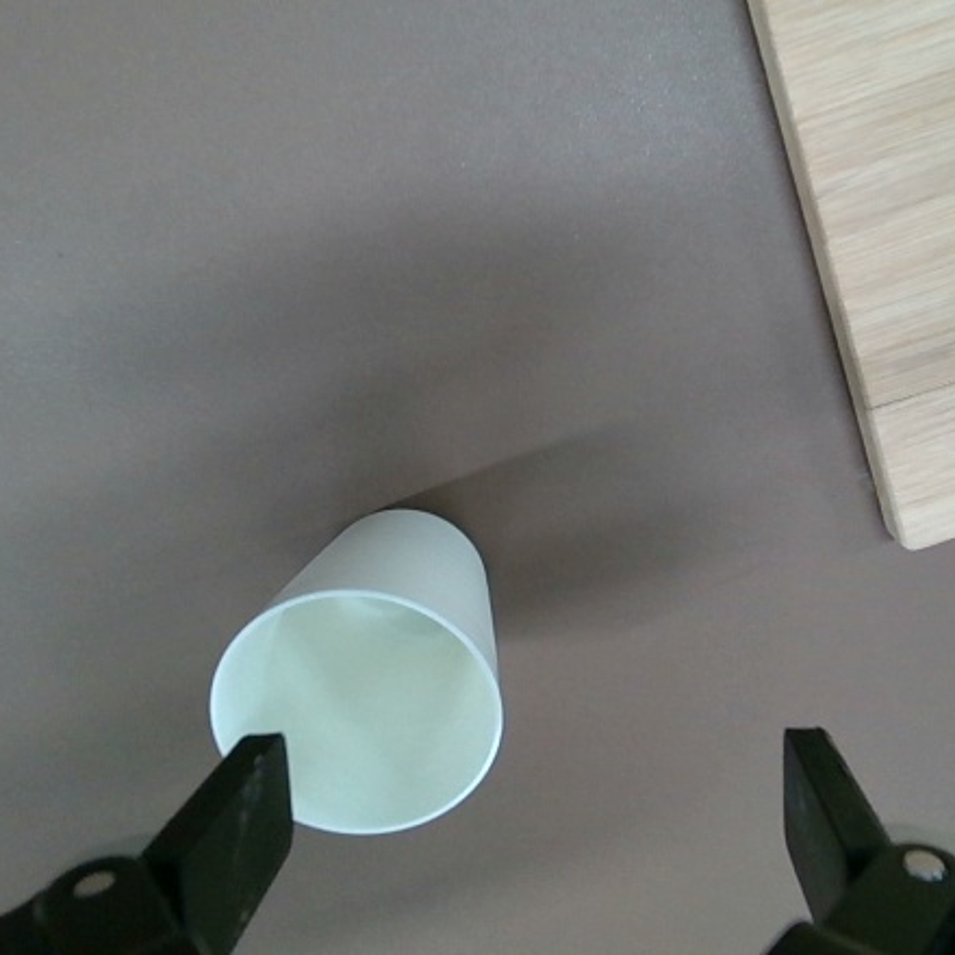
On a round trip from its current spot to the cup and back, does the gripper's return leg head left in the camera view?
No
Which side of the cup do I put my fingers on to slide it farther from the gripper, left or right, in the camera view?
Right
